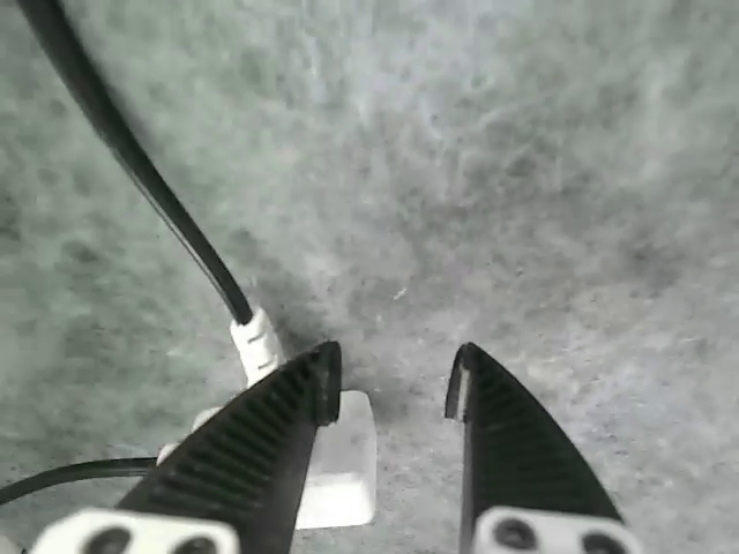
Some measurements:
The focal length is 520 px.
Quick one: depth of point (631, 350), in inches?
about 5.5 inches
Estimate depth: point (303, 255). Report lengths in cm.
about 11.7 centimeters
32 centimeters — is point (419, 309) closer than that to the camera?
yes
